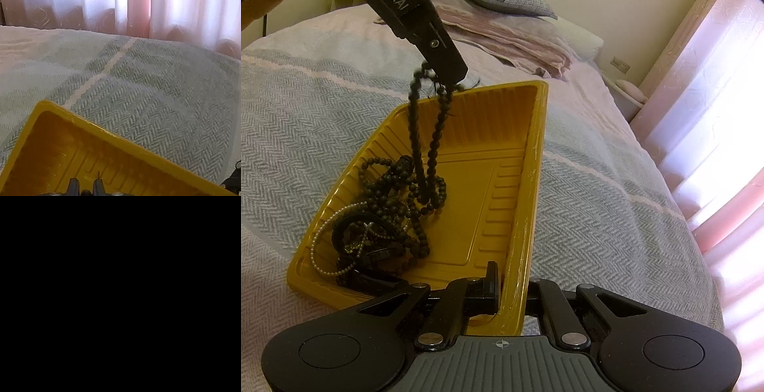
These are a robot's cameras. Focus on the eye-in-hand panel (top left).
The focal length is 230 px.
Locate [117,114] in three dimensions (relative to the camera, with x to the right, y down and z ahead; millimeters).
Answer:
(-5, 31, 435)

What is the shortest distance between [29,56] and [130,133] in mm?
448

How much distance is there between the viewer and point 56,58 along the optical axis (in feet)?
2.108

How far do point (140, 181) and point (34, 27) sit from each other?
1.638m

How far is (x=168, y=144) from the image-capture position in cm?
38.0

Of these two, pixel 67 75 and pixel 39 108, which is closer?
pixel 39 108

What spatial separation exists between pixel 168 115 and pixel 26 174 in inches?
11.11

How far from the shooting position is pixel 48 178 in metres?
0.282

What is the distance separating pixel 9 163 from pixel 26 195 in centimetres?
5.7

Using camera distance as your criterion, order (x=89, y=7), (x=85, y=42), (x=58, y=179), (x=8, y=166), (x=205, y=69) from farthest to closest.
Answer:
(x=89, y=7)
(x=85, y=42)
(x=205, y=69)
(x=58, y=179)
(x=8, y=166)

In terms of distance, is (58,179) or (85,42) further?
(85,42)

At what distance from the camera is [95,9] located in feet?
4.404

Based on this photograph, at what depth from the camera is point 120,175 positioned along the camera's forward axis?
0.886 feet

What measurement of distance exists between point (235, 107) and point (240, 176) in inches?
11.96

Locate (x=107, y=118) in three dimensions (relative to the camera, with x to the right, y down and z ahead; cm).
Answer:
(-2.4, 3.9, 42.6)

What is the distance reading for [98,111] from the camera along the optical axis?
44.2 cm

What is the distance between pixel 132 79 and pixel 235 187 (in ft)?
1.290

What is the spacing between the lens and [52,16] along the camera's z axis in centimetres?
151.3

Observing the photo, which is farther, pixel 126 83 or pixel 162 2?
pixel 162 2

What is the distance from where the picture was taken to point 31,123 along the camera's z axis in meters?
0.251

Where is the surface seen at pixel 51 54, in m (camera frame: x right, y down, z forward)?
(-0.202, -0.134, 0.660)

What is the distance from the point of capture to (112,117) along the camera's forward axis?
0.429 metres

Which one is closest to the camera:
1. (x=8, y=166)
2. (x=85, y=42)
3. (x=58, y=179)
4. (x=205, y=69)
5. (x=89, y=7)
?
(x=8, y=166)
